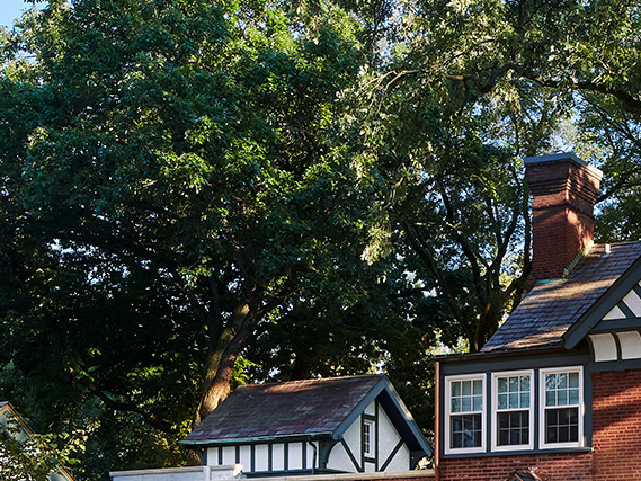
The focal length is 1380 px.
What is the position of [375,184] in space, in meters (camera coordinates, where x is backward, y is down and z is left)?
(-33.91, -1.36, -1.34)

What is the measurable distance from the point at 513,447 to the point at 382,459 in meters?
10.8

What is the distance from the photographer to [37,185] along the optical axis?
3573 centimetres

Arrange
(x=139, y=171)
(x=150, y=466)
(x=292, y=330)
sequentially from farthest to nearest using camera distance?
(x=150, y=466), (x=292, y=330), (x=139, y=171)

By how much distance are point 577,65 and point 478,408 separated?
747 centimetres

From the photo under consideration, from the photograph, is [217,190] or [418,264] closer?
[217,190]

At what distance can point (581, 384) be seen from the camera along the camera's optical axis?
25.4 meters

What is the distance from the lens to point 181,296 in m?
43.0

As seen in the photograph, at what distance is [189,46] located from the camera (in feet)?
122

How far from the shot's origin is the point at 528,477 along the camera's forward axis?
2519 cm

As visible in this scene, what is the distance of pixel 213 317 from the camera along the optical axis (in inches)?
1613

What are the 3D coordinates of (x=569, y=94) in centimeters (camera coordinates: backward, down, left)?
(-2290, -238, -407)

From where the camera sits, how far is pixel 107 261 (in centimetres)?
4182

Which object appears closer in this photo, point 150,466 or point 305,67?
point 305,67

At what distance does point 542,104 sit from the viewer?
24752mm

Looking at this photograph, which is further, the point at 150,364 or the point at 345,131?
the point at 150,364

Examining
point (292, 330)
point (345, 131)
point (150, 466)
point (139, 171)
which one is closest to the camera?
point (345, 131)

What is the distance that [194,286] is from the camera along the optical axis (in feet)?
137

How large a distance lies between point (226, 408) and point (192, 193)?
5.75 metres

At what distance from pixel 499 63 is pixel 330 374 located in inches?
1042

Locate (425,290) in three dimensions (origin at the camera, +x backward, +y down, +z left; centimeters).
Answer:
(-4581, 166, -347)

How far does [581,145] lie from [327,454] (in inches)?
463

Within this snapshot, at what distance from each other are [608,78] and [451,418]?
7959 mm
